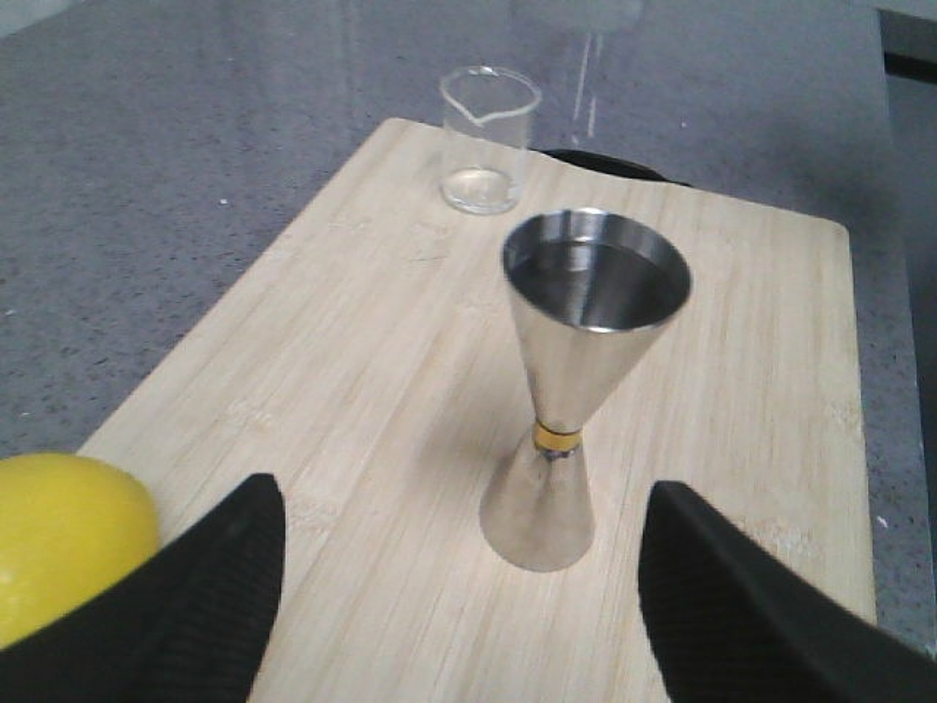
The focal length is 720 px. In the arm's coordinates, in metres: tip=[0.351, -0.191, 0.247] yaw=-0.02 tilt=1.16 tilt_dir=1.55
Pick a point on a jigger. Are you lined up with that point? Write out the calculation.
Jigger: pixel (580, 382)
Going straight down, the gripper lands: below the image
Offset right in the image ≈ 0.030 m
Offset up in the image ≈ 0.061 m
Image right, in the arm's axes = (cos(yaw), sin(yaw)) = (cos(-0.02), sin(-0.02)) = (1.000, -0.020)
Image up, in the arm's axes = (-sin(yaw), cos(yaw)) = (0.020, 1.000)
Move = offset right × image right + offset up × image up = 0.030 × (1.000, -0.020) + 0.061 × (0.020, 1.000) = (0.031, 0.060) m
Target = tip + move = (0.351, -0.191) + (0.031, 0.060) = (0.382, -0.131) m
Distance to move = √(0.031² + 0.060²) = 0.068 m
Lined up (within 0.02 m)? 0.068 ≥ 0.02, so no
